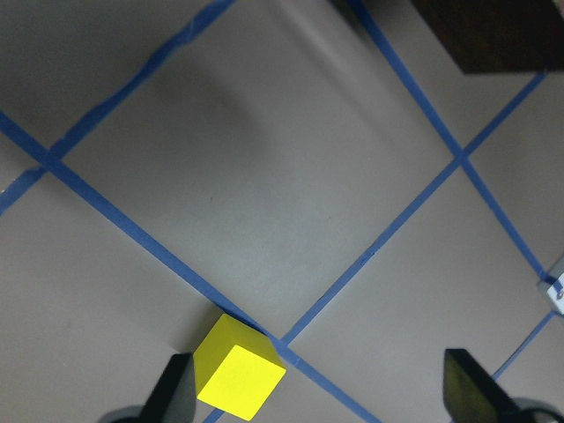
- range to the block at <240, 369>: 31.0 cm
- required vertical TCP shift to the block at <240, 369>, wrist frame: Down: 7.8 cm
- side offset from the jaws to the block at <240, 369>: Left: 4.7 cm
